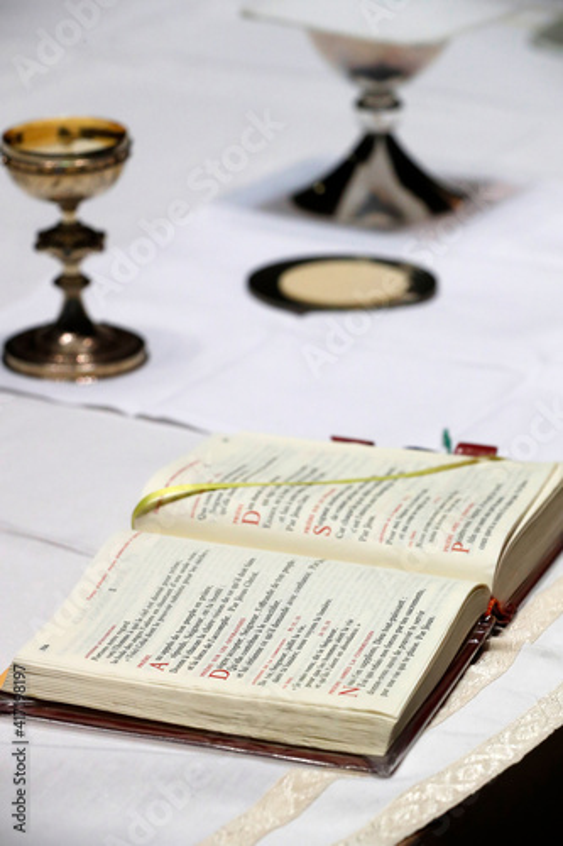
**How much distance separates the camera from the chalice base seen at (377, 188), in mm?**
1727 mm

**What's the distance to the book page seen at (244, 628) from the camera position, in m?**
1.062 m

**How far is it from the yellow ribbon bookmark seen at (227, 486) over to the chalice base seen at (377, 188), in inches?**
24.4 in

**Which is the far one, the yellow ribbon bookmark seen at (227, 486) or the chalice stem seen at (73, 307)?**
the chalice stem

